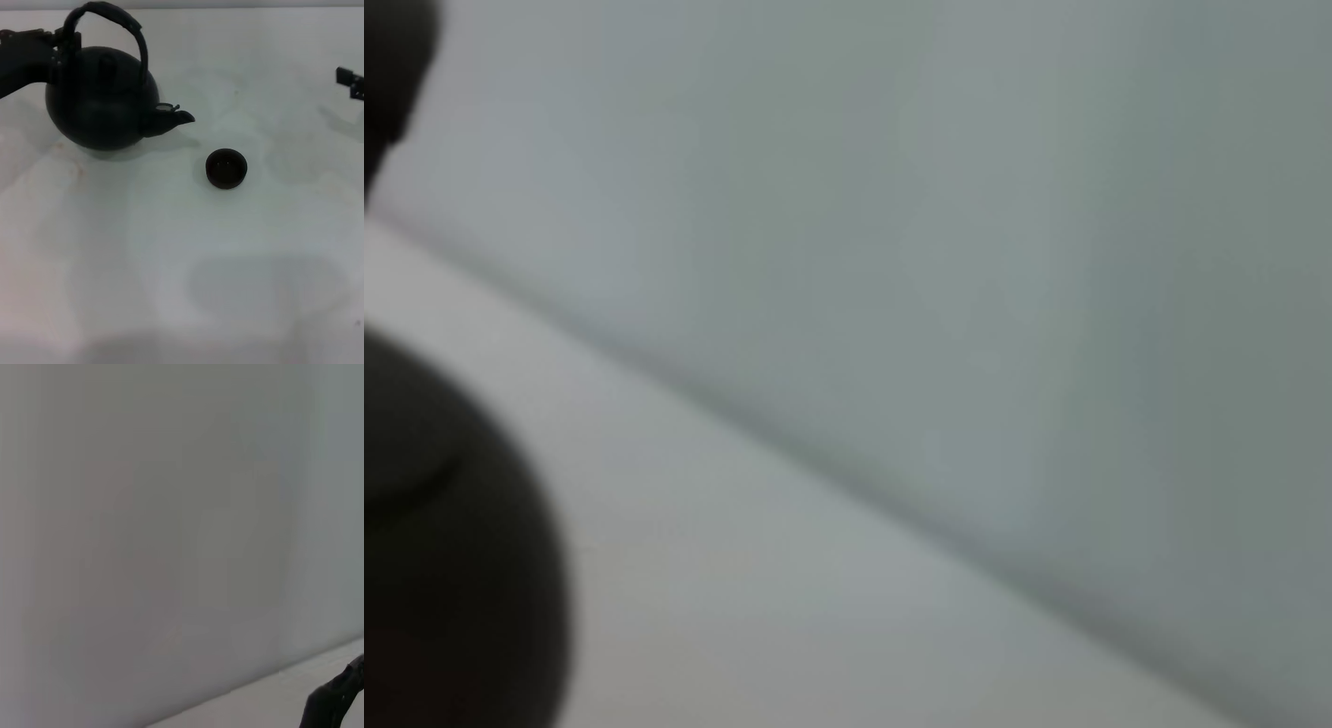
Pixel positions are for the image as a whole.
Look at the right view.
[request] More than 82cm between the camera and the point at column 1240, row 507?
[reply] nope
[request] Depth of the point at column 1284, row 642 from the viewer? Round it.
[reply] About 53cm.
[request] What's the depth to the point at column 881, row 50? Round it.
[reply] It's about 60cm away.
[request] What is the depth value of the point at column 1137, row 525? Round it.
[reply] 56cm, roughly.
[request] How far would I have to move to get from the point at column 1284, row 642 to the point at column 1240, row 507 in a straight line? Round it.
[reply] About 3cm.
